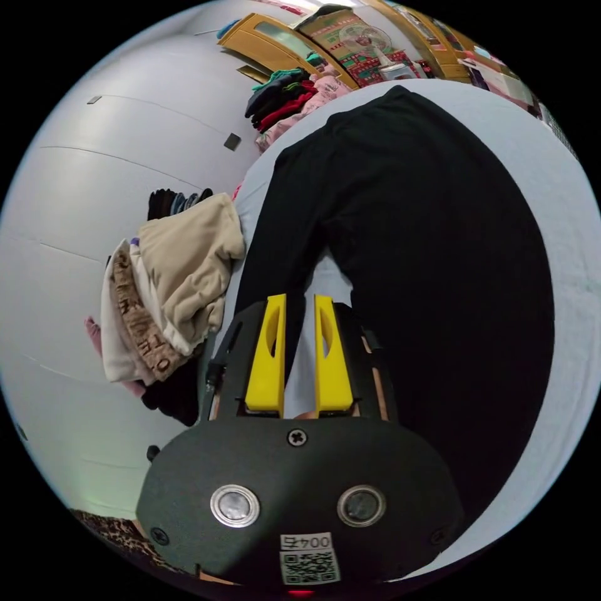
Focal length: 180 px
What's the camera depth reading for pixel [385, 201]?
22.9 cm
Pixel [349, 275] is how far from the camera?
26.2 cm
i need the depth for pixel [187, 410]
58.2 cm
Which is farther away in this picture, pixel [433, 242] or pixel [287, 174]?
pixel [287, 174]
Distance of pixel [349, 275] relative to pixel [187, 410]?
80.4 cm
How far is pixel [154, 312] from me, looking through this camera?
46.3 cm
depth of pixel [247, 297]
46.7 cm
